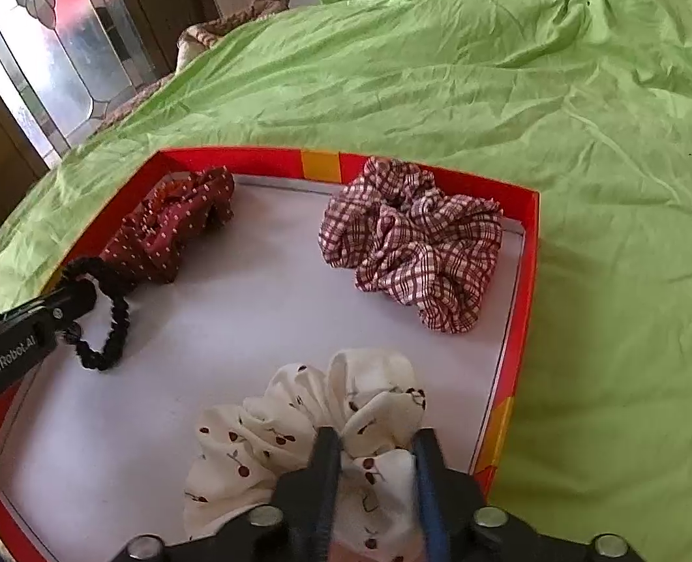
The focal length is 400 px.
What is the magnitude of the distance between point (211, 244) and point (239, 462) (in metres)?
0.142

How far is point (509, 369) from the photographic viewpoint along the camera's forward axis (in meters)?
0.135

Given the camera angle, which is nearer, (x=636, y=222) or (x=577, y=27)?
(x=636, y=222)

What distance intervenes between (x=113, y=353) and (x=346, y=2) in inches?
20.00

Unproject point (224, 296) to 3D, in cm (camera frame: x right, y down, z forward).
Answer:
(-6.3, 0.7, 20.2)

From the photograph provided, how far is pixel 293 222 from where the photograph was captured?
229 mm

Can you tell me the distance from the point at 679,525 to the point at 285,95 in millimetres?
425

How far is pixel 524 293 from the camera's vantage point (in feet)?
0.499

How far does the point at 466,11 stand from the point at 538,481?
414 mm

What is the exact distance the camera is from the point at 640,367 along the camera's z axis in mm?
139

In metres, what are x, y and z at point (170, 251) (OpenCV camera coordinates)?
(-0.094, -0.018, 0.200)

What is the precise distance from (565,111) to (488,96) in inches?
2.57

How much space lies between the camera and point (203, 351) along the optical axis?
0.597ft

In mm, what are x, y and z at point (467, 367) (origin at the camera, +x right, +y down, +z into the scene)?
(50, 35, 157)

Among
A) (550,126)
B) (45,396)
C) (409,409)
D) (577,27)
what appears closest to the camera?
(409,409)

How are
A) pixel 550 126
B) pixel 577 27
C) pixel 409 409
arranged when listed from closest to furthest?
pixel 409 409 < pixel 550 126 < pixel 577 27

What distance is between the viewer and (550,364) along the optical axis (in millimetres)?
153

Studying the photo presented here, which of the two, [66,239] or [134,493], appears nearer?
[134,493]

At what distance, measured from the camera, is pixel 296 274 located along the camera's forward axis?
0.203 meters

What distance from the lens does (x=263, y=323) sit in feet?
0.613

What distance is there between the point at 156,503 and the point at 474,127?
0.303m

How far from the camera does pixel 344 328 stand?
0.178 m
